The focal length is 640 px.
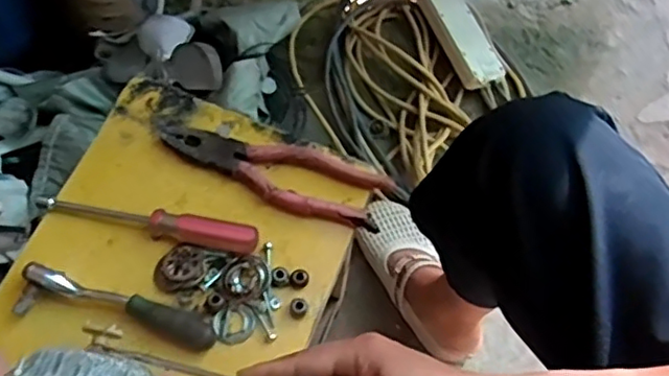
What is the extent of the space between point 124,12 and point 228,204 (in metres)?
0.594

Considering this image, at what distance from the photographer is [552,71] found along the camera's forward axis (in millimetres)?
1104

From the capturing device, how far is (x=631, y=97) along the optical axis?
1.108 meters

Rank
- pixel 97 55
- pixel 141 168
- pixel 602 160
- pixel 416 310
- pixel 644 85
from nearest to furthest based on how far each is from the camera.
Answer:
pixel 602 160
pixel 141 168
pixel 416 310
pixel 97 55
pixel 644 85

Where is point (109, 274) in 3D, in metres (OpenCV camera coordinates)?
(-0.176, 0.067, 0.502)

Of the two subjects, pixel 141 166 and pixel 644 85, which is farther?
pixel 644 85

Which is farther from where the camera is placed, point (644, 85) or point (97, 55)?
point (644, 85)

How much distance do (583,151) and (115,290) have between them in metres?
0.367

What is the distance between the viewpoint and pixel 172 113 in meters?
0.560

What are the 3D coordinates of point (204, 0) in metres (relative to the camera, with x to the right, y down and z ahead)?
(-0.236, -0.341, 1.168)

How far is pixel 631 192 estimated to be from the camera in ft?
1.531

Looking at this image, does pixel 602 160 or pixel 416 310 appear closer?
pixel 602 160

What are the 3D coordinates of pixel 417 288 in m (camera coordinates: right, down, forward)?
(0.111, 0.135, 0.858)

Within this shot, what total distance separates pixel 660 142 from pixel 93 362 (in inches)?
38.33

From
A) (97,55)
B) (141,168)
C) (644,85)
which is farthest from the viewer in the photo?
(644,85)

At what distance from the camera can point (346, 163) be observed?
53.6cm

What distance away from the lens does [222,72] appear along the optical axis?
0.965m

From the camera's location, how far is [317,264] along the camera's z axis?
1.673ft

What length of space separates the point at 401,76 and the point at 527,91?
21.8 cm

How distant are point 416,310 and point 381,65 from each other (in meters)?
0.430

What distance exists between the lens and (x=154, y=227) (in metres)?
0.507

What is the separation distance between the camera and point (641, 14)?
45.50 inches

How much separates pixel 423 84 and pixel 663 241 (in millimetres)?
634
